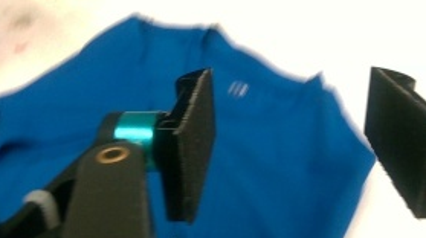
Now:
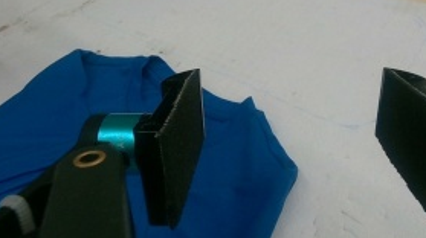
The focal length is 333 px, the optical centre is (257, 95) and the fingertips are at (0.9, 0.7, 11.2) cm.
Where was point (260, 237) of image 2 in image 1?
[341, 216]
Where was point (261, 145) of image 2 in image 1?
[336, 125]
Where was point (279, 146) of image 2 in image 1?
[353, 127]
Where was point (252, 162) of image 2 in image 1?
[326, 141]
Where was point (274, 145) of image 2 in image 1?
[347, 125]
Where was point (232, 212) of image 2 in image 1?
[307, 191]
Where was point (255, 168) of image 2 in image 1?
[330, 149]
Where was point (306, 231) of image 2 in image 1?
[386, 214]
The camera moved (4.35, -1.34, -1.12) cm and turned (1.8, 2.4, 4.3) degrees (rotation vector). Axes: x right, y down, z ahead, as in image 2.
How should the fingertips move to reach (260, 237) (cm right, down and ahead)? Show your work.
Match in image 1: (341, 216)
Lens distortion: small
With the camera's turn undone = (341, 216) rotated by (-1.8, -2.4, -4.3) degrees = (336, 220)
Parallax in x = 336 - 260 = 76 px
Pixels from centre = 336 - 257 = 79 px
Depth = (focal length * move right - pixels from centre * move ahead) / parallax = (333 * 4.35 - 79 * (-1.12)) / 76 = (1448.55 - (-88.48)) / 76 = 1537.03 / 76 = 20.2 cm
Right of the camera = (x - centre x) * depth / focal length = (260 - 257) * 20.2 / 333 = 0.2 cm
Down from the camera = (y - centre y) * depth / focal length = (237 - 95) * 20.2 / 333 = 8.6 cm
From the fingertips = (right, down, depth) - fingertips = (0.2, 8.6, 20.2) - (0.9, 0.7, 11.2) = (-0.7, 7.9, 9.0) cm
Would the fingertips close on that exact spot? no
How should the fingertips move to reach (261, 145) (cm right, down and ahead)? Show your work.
Match in image 1: (336, 125)
Lens distortion: small
With the camera's turn undone = (336, 125) rotated by (-1.8, -2.4, -4.3) degrees = (324, 130)
Parallax in x = 324 - 261 = 63 px
Pixels from centre = 324 - 257 = 67 px
Depth = (focal length * move right - pixels from centre * move ahead) / parallax = (333 * 4.35 - 67 * (-1.12)) / 63 = (1448.55 - (-75.04)) / 63 = 1523.59 / 63 = 24.2 cm
Right of the camera = (x - centre x) * depth / focal length = (261 - 257) * 24.2 / 333 = 0.3 cm
Down from the camera = (y - centre y) * depth / focal length = (145 - 95) * 24.2 / 333 = 3.6 cm
From the fingertips = (right, down, depth) - fingertips = (0.3, 3.6, 24.2) - (0.9, 0.7, 11.2) = (-0.6, 2.9, 13.0) cm
Would the fingertips close on that exact spot? no
